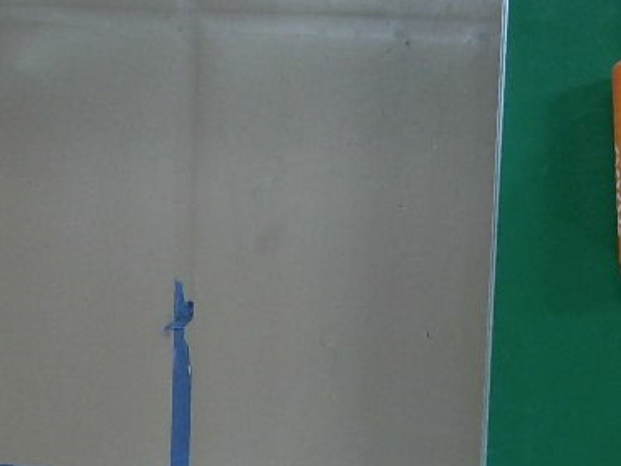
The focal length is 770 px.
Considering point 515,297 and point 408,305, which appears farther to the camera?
point 408,305

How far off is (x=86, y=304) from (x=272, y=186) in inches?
4.68

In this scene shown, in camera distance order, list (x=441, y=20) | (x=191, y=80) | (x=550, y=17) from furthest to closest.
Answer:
(x=191, y=80) > (x=441, y=20) > (x=550, y=17)

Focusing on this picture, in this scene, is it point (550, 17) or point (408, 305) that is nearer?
point (550, 17)

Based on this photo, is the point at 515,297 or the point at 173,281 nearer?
the point at 515,297

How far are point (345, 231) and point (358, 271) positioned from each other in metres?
0.021

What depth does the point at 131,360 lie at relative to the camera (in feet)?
1.369

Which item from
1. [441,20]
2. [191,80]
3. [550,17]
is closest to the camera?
[550,17]

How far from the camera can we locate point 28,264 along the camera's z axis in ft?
1.397

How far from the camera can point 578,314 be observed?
0.304 m

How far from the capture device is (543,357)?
30.7cm

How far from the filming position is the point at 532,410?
0.309 metres

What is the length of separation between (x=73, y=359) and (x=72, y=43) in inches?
6.49

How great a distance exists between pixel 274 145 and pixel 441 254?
4.01 inches

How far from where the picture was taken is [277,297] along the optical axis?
0.401 metres

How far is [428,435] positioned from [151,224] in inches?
7.14

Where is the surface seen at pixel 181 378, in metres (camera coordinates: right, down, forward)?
(-0.068, 0.078, 0.413)

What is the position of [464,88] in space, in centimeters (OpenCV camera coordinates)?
(7.6, -7.1, 37.8)

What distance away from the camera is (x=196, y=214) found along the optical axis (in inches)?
16.04

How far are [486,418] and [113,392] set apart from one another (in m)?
0.208

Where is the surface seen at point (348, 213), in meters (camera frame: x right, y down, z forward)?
(0.020, -0.010, 0.392)

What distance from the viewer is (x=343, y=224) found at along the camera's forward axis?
393 millimetres

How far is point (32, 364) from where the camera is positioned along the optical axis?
428 mm
